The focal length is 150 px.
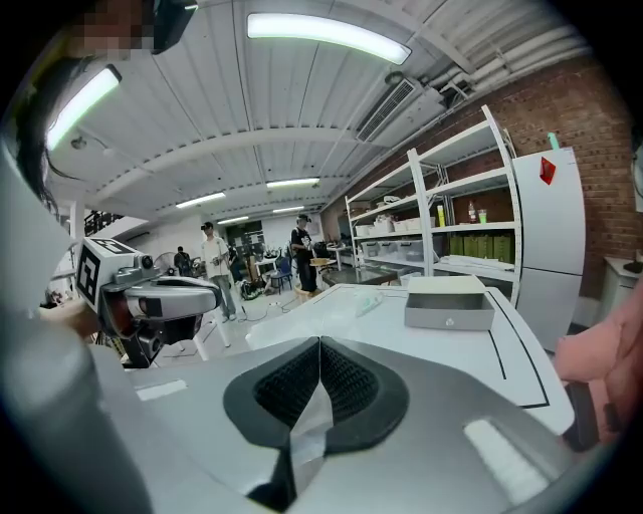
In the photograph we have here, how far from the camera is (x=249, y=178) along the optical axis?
3.31 metres

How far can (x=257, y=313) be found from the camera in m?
2.53

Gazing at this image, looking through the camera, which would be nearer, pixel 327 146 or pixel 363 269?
pixel 363 269

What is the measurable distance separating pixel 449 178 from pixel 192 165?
4.26m

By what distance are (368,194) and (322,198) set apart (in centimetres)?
306.0

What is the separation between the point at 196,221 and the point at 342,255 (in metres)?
5.19

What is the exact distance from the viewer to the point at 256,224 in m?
5.27

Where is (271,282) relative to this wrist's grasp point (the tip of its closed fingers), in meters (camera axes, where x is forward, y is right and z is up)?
(3.787, -1.279, -0.509)

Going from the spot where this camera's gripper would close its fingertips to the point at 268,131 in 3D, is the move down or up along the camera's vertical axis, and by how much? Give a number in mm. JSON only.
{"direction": "up", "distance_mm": 2051}

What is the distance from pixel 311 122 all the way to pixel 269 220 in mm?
3896

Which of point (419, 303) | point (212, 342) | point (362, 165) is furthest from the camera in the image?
point (362, 165)

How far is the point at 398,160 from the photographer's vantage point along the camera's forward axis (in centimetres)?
237.4

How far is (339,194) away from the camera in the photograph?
4.83m

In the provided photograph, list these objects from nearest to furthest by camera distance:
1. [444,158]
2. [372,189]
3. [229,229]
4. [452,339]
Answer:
[452,339], [444,158], [372,189], [229,229]

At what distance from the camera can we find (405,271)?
2.16 meters

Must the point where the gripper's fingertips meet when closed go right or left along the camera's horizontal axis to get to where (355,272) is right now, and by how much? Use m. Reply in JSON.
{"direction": "right", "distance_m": 0.399}

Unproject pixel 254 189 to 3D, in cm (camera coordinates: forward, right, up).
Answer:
(390.3, -187.5, 206.6)

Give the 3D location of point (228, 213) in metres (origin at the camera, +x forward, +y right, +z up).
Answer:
(4.948, -3.367, 1.769)

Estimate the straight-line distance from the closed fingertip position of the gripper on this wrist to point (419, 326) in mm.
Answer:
401

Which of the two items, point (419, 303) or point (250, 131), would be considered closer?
point (419, 303)

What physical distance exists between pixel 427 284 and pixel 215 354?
2169mm

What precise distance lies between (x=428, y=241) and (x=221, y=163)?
3705mm

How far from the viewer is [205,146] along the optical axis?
5.356ft

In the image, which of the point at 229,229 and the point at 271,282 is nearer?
the point at 271,282

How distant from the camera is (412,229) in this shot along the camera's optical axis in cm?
184.0

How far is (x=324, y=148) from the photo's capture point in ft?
8.77

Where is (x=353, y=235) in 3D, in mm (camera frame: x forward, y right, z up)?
(3518, 775, 616)
